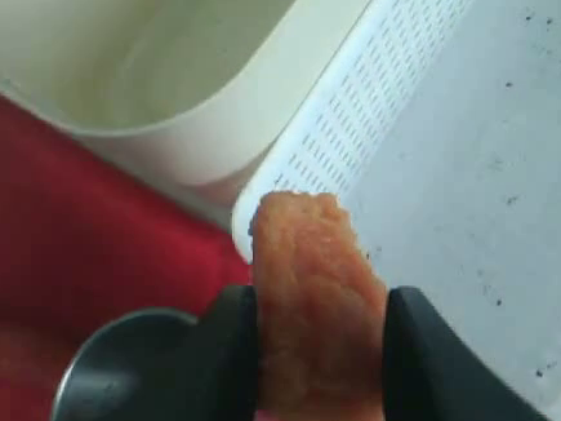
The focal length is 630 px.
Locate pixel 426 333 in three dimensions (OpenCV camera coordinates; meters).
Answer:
(0.022, 0.019, 0.097)

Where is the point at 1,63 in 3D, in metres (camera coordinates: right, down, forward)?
(-0.127, -0.067, 0.297)

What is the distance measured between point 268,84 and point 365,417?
132 mm

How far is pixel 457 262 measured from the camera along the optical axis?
0.989ft

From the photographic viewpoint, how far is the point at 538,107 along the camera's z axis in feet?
1.018

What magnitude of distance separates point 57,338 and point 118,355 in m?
0.081

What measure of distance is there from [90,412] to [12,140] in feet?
0.621

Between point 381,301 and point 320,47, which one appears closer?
point 381,301

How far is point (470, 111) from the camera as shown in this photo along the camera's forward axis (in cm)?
32.0

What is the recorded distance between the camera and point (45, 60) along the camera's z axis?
34.1 cm

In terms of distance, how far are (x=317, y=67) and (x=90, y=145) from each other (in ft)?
0.291

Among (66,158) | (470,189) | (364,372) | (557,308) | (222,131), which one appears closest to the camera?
(364,372)

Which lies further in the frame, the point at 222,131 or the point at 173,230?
the point at 173,230

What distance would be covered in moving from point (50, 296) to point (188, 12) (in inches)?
7.20

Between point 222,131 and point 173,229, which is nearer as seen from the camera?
point 222,131

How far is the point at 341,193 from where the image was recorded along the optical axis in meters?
0.312

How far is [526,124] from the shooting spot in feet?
1.017

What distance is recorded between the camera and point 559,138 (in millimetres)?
303

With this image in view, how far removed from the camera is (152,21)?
39.1 centimetres

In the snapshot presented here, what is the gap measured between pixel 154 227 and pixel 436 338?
0.872 feet

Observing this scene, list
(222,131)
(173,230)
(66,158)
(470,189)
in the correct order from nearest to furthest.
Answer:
(222,131) < (470,189) < (173,230) < (66,158)

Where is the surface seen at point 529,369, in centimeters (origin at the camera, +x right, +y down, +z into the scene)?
(10.9, 6.9, 28.1)

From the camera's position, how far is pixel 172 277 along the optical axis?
1.104 ft
